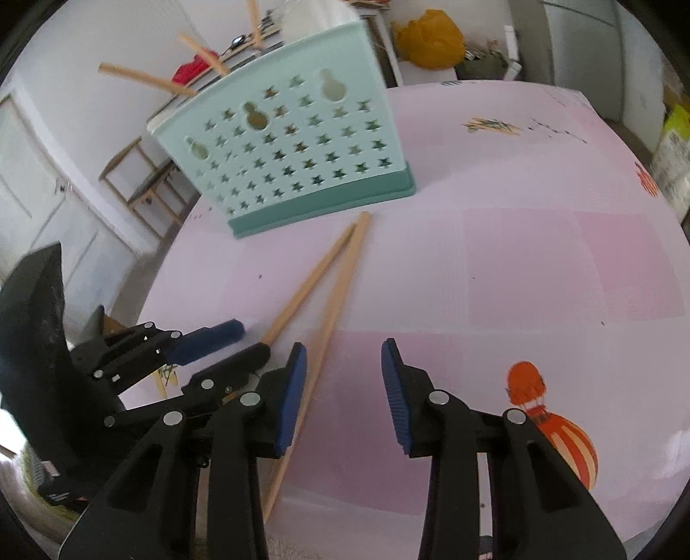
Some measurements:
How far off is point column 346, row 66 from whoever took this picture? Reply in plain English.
From the viewpoint of this photo, point column 346, row 66 is 12.2 centimetres away.

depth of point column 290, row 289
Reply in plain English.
From the lens, point column 290, row 289 is about 19.0 centimetres away.

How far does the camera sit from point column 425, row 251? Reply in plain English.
Point column 425, row 251 lies at roughly 17.0 centimetres from the camera.

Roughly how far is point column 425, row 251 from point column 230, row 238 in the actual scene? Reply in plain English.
Point column 230, row 238 lies at a distance from point column 425, row 251 of about 20.1 centimetres.

